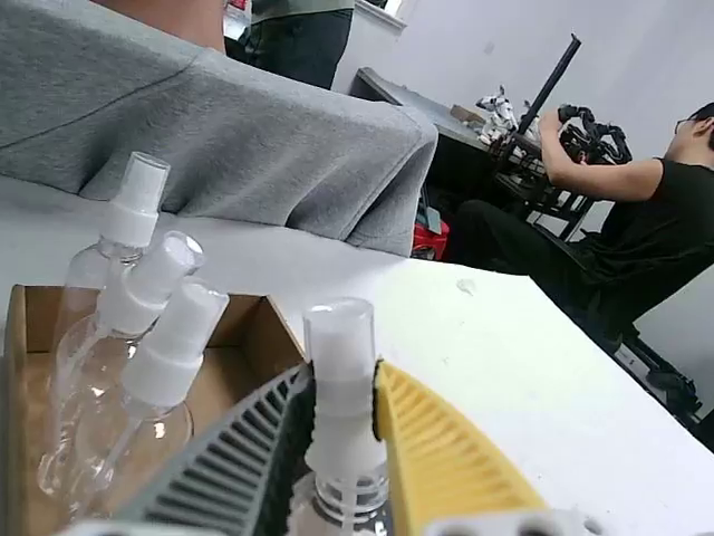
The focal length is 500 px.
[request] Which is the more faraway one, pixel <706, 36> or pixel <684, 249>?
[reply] pixel <706, 36>
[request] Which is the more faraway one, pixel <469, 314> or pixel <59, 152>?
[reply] pixel <469, 314>
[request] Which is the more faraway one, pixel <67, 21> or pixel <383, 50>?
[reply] pixel <383, 50>
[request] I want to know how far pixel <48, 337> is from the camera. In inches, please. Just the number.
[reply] 12.7
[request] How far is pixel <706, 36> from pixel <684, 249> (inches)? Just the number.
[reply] 67.5
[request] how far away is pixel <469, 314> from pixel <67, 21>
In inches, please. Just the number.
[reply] 19.3
